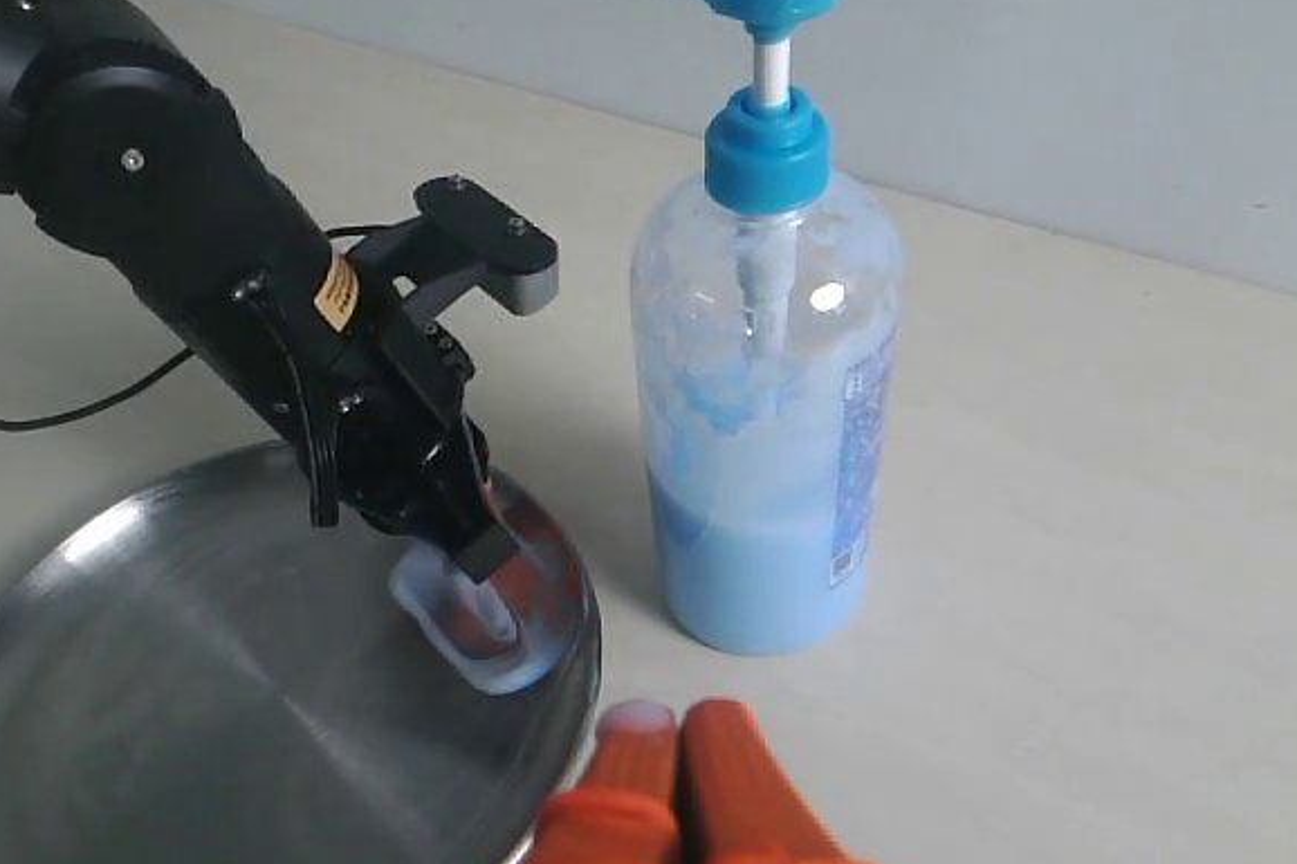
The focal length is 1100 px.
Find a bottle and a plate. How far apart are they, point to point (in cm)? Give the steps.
Bottle: at (764, 411), depth ≈ 35.0 cm
Plate: at (173, 746), depth ≈ 43.9 cm
Offset across the image ≈ 25.8 cm
Depth offset = 43.9 - 35.0 = 8.9 cm
Straight-line distance = √(offset across the image² + depth offset²) = √(25.8² + 8.9²) = 27.3 cm
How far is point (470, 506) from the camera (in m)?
0.390
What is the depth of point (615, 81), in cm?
73.0
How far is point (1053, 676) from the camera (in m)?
0.441
